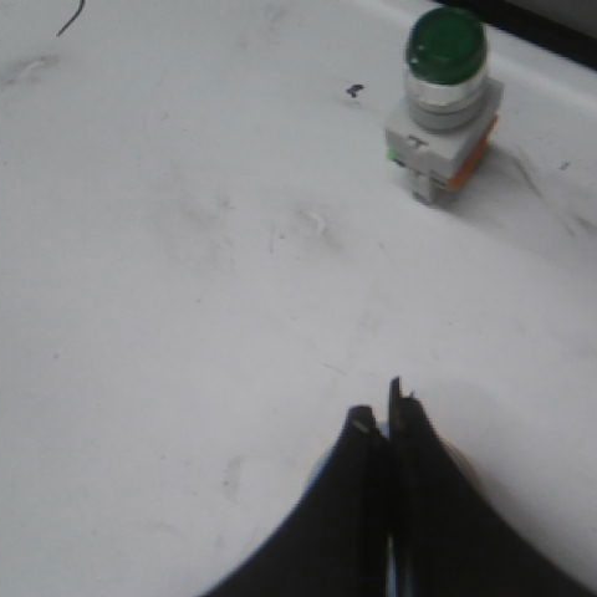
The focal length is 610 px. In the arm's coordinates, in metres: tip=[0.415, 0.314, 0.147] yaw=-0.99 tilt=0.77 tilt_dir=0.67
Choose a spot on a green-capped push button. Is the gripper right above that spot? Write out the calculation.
Green-capped push button: at (447, 46)
Spot straight below the gripper: (420, 498)
Error right in the picture ≈ 0.018 m
Error up in the picture ≈ 0.124 m
Picture right, in the arm's axes = (cos(yaw), sin(yaw)) = (cos(-0.99), sin(-0.99)) = (0.549, -0.836)
Picture up, in the arm's axes = (-sin(yaw), cos(yaw)) = (0.836, 0.549)
Move = error right × picture right + error up × picture up = 0.018 × (0.549, -0.836) + 0.124 × (0.836, 0.549) = (0.114, 0.053) m
New position = tip + move = (0.415, 0.314) + (0.114, 0.053) = (0.529, 0.367) m
Length of the move = √(0.114² + 0.053²) = 0.126 m
Lined up (within 0.02 m)? 0.126 ≥ 0.02, so no
